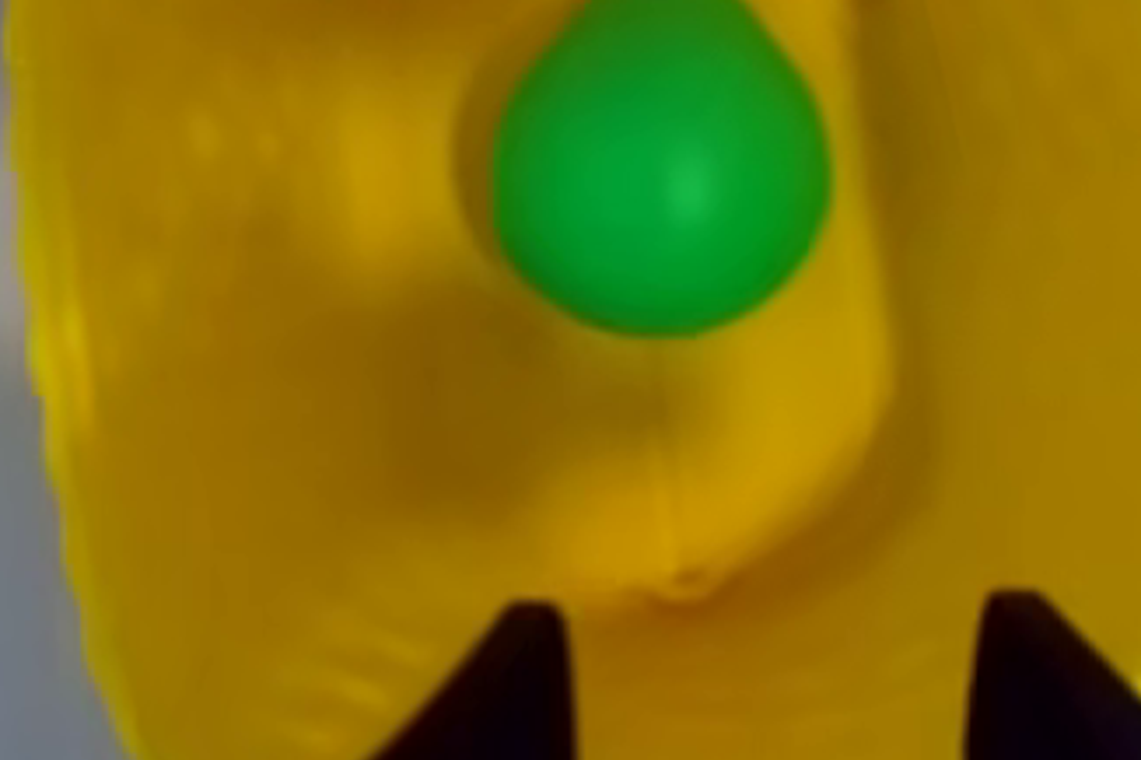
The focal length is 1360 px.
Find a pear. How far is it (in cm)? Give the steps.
Location: (659, 145)
Endpoints: (503, 242), (794, 68)
Apparent size = √((794 - 503)² + (242 - 68)²) = 339 px
Real size ≈ 6.4 cm
Distance from the camera = focal length × real size / apparent size = 1360 × 6.4 / 339 = 25.7 cm
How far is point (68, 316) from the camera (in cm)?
20.2
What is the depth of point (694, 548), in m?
0.31
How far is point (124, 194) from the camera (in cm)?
22.1
